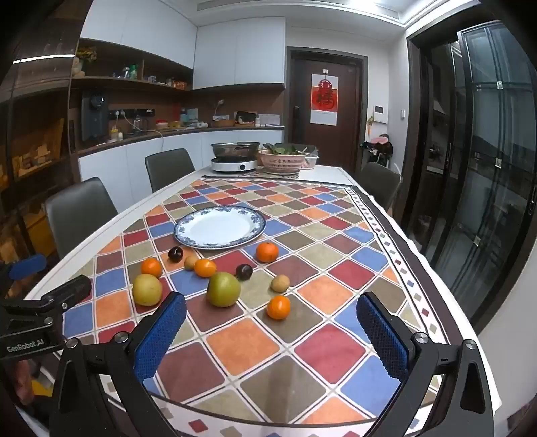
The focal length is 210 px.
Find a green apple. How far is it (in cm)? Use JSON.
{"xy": [224, 287], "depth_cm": 25.4}
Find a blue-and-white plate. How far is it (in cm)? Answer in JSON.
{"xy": [215, 228], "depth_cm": 47.6}
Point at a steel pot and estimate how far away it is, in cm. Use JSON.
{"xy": [243, 149], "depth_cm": 92.2}
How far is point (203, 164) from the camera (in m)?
2.149
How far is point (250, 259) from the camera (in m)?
0.379
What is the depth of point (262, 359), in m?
0.205
